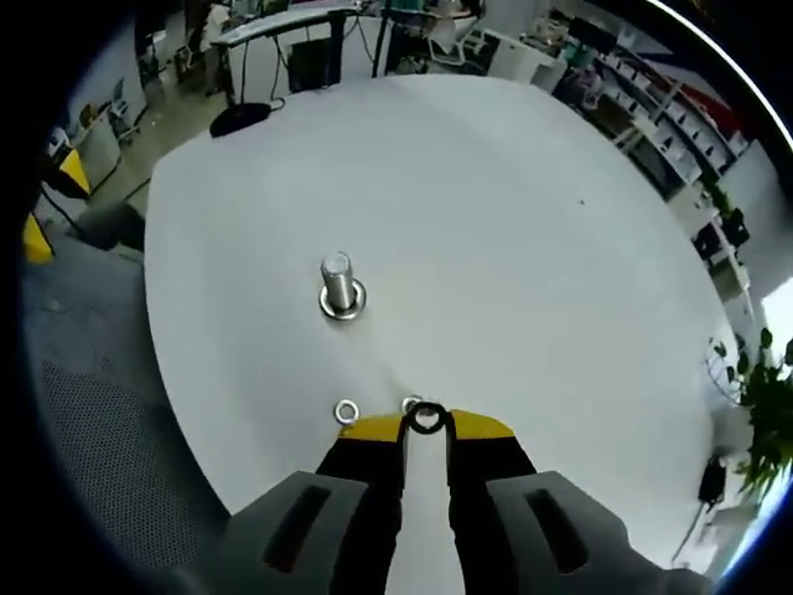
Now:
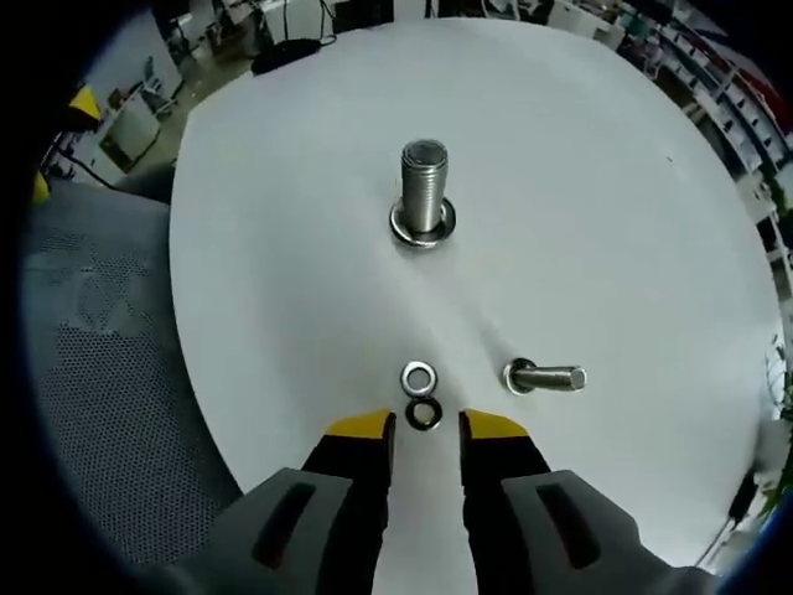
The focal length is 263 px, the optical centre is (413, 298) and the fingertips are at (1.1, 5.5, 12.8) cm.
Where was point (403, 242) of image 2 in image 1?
[329, 317]
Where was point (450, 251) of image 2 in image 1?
[367, 320]
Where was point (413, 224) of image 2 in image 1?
[336, 304]
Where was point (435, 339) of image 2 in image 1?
[357, 383]
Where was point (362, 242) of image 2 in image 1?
[301, 315]
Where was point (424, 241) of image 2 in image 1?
[345, 315]
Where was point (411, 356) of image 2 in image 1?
[342, 395]
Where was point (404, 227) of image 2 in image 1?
[330, 305]
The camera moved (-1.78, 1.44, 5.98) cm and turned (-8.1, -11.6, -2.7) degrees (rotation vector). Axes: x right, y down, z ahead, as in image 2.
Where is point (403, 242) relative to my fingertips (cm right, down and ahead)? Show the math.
Same point in image 1: (329, 317)
Lens distortion: small
Corrected for the turn = (329, 317) rotated by (8.1, 11.6, 2.7) degrees = (385, 277)
Shift in y = 277 − 242 = 35 px
Pixels from centre = 277 − 298 = -21 px
Depth = (focal length × move down − pixels from centre × move ahead) / shift = (263 × 1.44 − (-21) × 5.98) / 35 = (378.72 − (-125.58)) / 35 = 504.3 / 35 = 14.4 cm
Right of the camera = (x − centre x) × depth / focal length = (403 − 413) × 14.4 / 263 = -0.5 cm
Down from the camera = (y − centre y) × depth / focal length = (242 − 298) × 14.4 / 263 = -3.1 cm
From the fingertips = (right, down, depth) − fingertips = (-0.5, -3.1, 14.4) − (1.1, 5.5, 12.8) = (-1.6, -8.6, 1.6) cm
Would closing now pinch that exact spot? no
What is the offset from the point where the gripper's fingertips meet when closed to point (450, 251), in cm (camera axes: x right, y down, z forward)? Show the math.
Same point in image 1: (367, 320)
Lens distortion: small
Corrected for the turn = (367, 320) rotated by (8.1, 11.6, 2.7) degrees = (421, 282)
Shift in y = 282 − 251 = 31 px
Pixels from centre = 282 − 298 = -16 px
Depth = (focal length × move down − pixels from centre × move ahead) / shift = (263 × 1.44 − (-16) × 5.98) / 31 = (378.72 − (-95.68)) / 31 = 474.4 / 31 = 15.3 cm
Right of the camera = (x − centre x) × depth / focal length = (450 − 413) × 15.3 / 263 = 2.2 cm
Down from the camera = (y − centre y) × depth / focal length = (251 − 298) × 15.3 / 263 = -2.7 cm
From the fingertips = (right, down, depth) − fingertips = (2.2, -2.7, 15.3) − (1.1, 5.5, 12.8) = (1.1, -8.2, 2.5) cm
Would closing now pinch that exact spot? no
